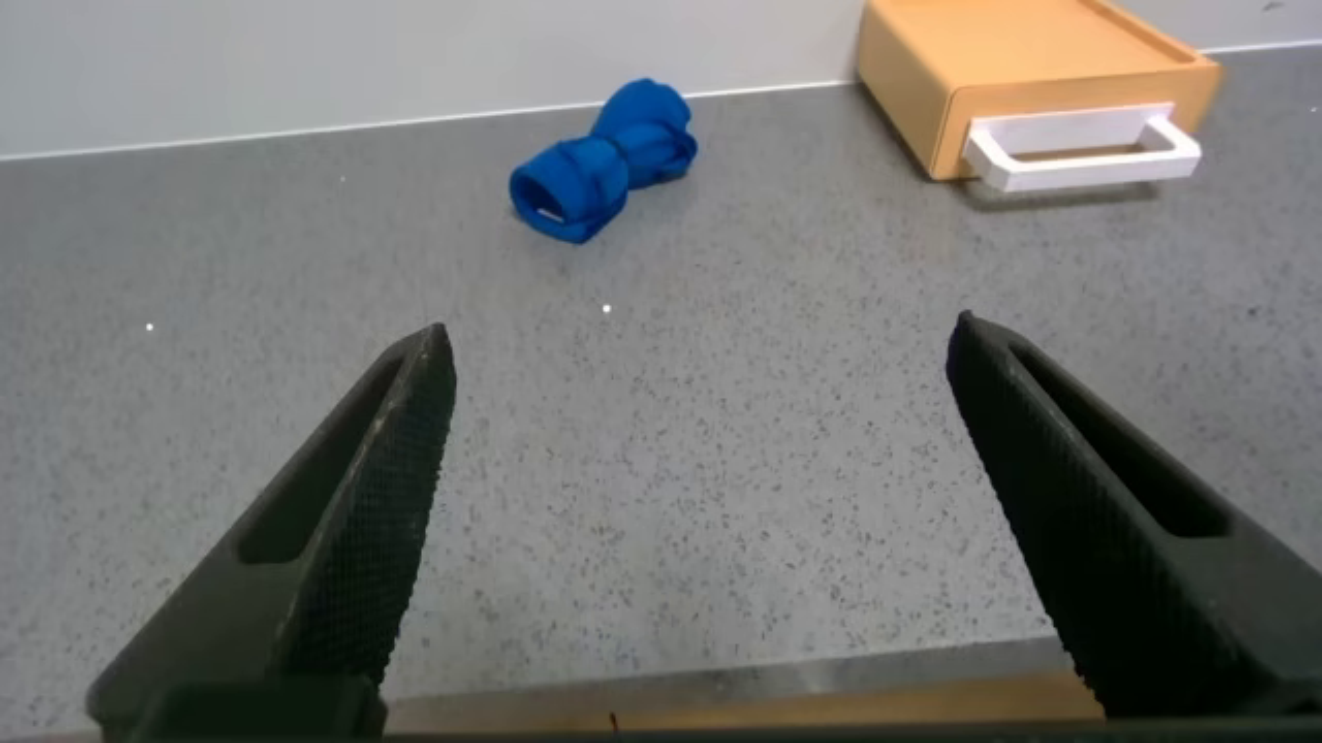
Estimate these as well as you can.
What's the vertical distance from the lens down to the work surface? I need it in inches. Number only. 10.9
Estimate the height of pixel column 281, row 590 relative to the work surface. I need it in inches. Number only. 8.5
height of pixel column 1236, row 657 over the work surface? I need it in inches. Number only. 8.4
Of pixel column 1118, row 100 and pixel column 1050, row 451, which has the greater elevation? pixel column 1050, row 451
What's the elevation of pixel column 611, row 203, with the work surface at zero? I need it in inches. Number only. 0.6
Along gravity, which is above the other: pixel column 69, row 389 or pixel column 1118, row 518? pixel column 1118, row 518
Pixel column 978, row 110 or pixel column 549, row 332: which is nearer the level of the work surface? pixel column 549, row 332
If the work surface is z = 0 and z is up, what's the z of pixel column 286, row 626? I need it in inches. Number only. 8.5
